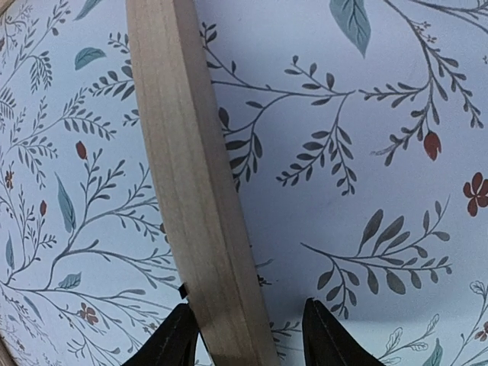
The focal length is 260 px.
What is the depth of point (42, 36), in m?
0.11
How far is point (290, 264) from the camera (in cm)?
9.6
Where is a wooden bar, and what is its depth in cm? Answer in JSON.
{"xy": [187, 154], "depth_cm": 7.8}
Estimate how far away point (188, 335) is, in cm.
8.1
